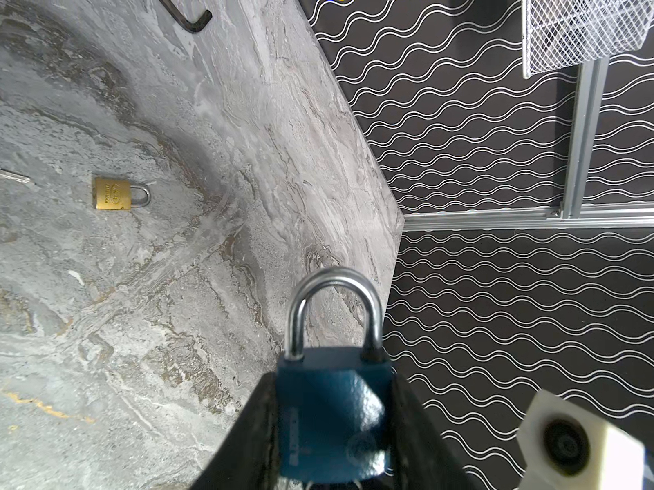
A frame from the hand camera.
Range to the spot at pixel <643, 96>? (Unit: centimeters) It's about 41.2 centimeters away.
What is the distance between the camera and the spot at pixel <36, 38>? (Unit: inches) Depth: 8.0 inches.
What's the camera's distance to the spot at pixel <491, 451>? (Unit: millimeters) It's about 515 millimeters away.
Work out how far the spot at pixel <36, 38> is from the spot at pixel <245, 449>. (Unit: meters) It's about 0.307 meters.
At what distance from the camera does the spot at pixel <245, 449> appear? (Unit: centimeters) Roughly 6.5 centimeters from the viewpoint.
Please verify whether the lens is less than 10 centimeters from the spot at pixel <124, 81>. no
